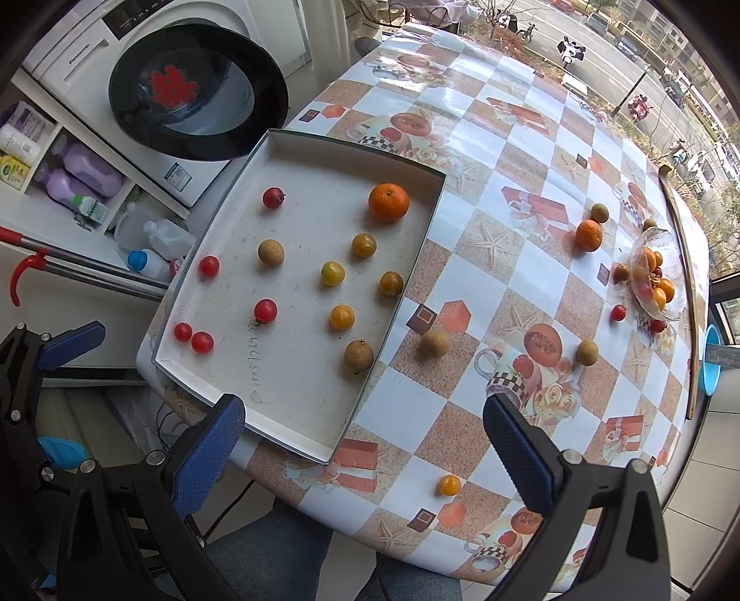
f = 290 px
<question>Camera-wise, the longan at (434, 343) or the checkered tablecloth at (531, 153), which is closer?
A: the longan B: the checkered tablecloth</question>
<answer>A</answer>
<question>Quick one: depth of the white tray at (277, 430)?
A: 14.1 centimeters B: 24.0 centimeters C: 8.2 centimeters</question>
<answer>B</answer>
<question>depth of the small yellow fruit at (448, 485)
A: 6.9 centimeters B: 22.3 centimeters C: 40.1 centimeters D: 12.4 centimeters</question>
<answer>B</answer>
<question>Need depth of pixel (276, 252) from the camera.
A: 67.5 centimeters B: 25.1 centimeters C: 41.2 centimeters</question>
<answer>B</answer>
<question>Let me know the depth of pixel (482, 141).
A: 43.4 centimeters B: 28.4 centimeters C: 18.6 centimeters</question>
<answer>B</answer>
<question>Judge whether pixel (400, 413) lies more than 45 centimeters away from the camera.
A: No B: Yes</question>
<answer>A</answer>
<question>What's the z-distance of pixel (408, 273) from the camera?
A: 26.5 centimeters B: 14.5 centimeters C: 7.9 centimeters D: 48.7 centimeters</question>
<answer>A</answer>
